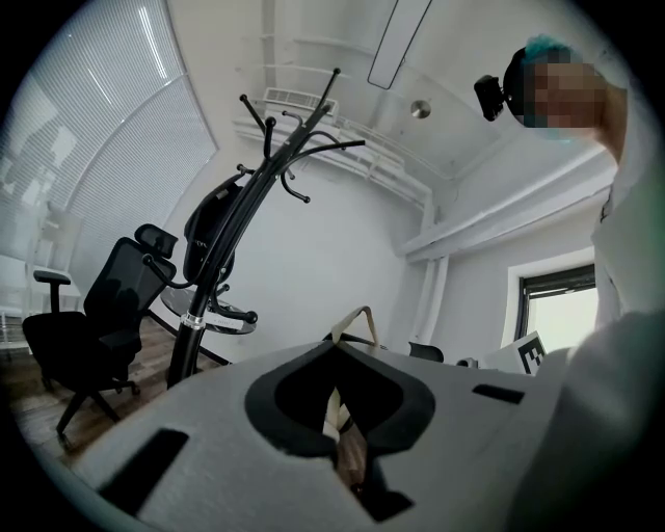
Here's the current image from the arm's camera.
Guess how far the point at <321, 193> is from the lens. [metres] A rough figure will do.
1.94 metres.
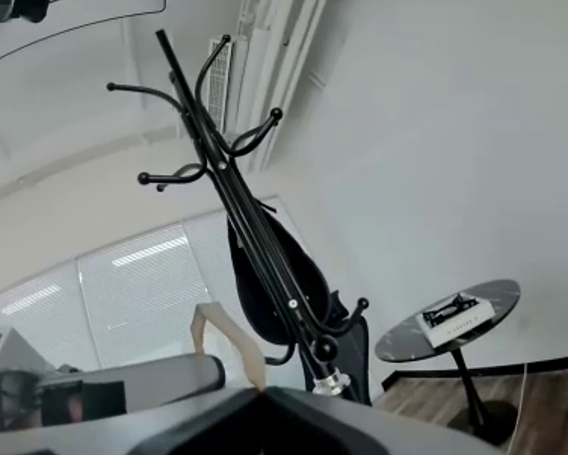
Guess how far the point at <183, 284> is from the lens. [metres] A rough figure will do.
1.76 metres.
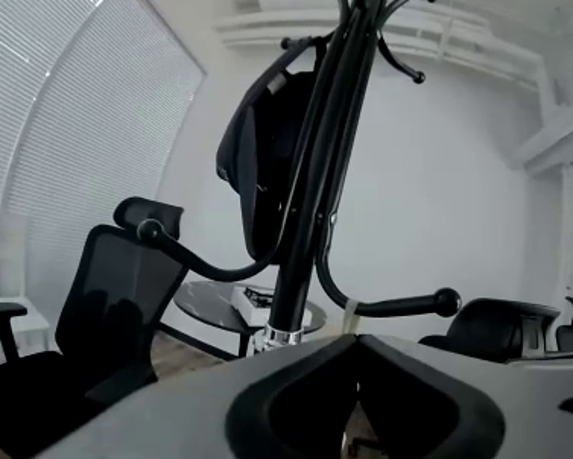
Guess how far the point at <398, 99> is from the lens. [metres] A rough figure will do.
1.55 metres.
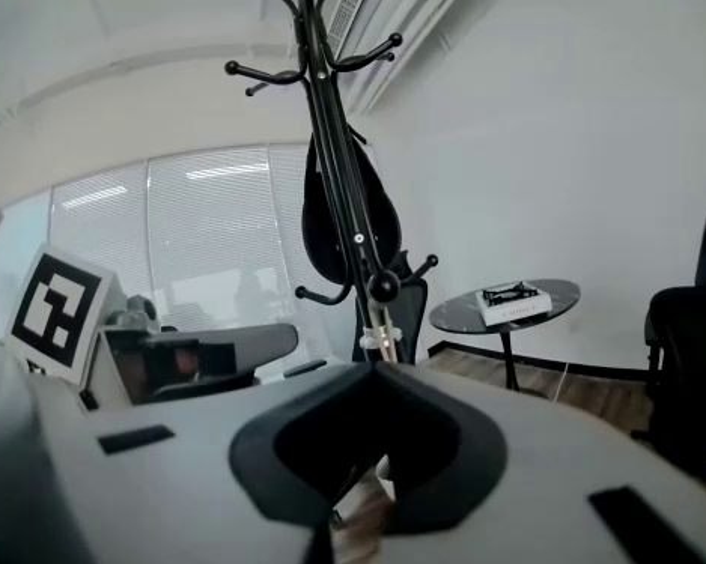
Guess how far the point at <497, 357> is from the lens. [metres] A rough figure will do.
1.78 metres.
